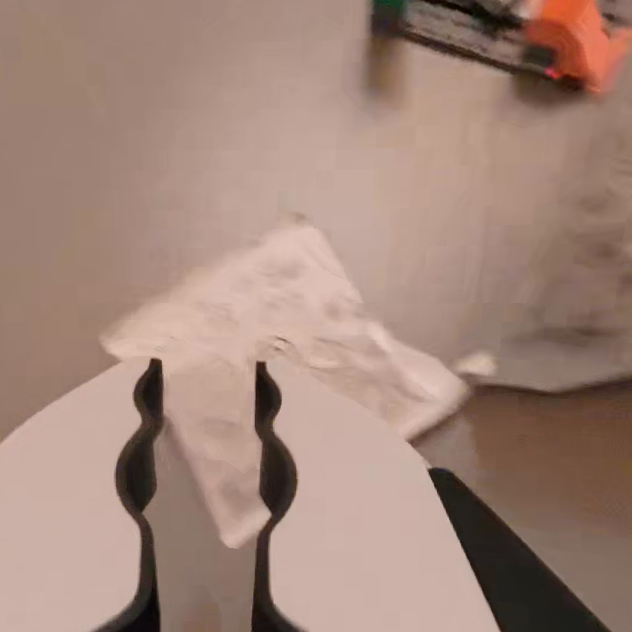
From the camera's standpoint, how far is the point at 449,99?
0.941 feet

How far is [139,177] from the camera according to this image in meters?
0.271

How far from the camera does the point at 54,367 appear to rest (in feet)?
0.782

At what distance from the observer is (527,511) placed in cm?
22.6

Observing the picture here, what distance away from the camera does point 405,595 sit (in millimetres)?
72

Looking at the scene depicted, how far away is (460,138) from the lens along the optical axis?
0.280m

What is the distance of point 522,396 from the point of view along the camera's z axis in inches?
9.48

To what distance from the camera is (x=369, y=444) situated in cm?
10.0
